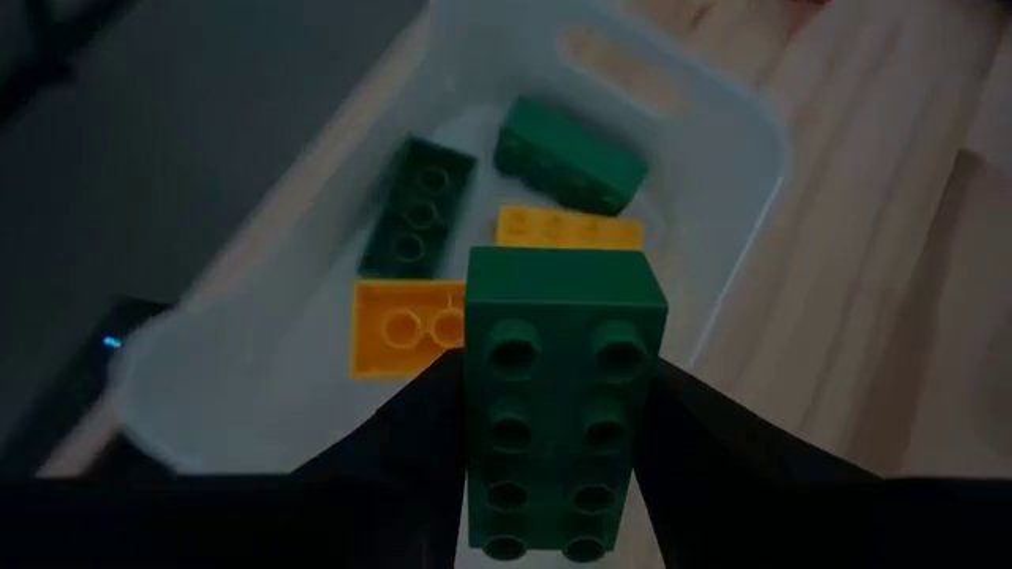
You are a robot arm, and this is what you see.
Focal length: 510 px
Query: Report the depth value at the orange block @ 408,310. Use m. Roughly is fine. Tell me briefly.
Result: Along the camera's viewing axis, the orange block @ 408,310 is 0.17 m out.
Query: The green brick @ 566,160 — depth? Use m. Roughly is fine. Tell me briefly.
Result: The green brick @ 566,160 is at a depth of 0.22 m.
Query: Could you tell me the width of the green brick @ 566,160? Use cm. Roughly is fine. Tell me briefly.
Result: The real width of the green brick @ 566,160 is roughly 3 cm.
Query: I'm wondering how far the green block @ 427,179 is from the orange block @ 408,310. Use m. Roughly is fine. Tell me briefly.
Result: The distance from the orange block @ 408,310 to the green block @ 427,179 is 0.07 m.
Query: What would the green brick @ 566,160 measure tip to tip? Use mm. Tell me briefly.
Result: The length of the green brick @ 566,160 is about 63 mm.
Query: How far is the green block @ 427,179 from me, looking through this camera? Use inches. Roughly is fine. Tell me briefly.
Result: Along the camera's viewing axis, the green block @ 427,179 is 9 in out.
